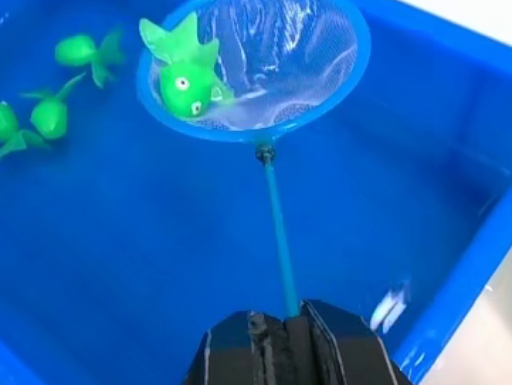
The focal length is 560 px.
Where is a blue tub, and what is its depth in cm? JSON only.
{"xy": [77, 264], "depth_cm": 24.3}
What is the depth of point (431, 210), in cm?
22.7
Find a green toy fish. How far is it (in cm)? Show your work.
Position in the image: (190, 84)
Opposite edges: (163, 70), (218, 52)
Apparent span = √((218 - 163)² + (70 - 52)²) = 58 px
Physical span ≈ 2.0 cm
Distance = focal length × physical span / apparent span = 560 × 2.0 / 58 = 19.3 cm
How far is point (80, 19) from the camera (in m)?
0.294
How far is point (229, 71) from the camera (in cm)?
18.8
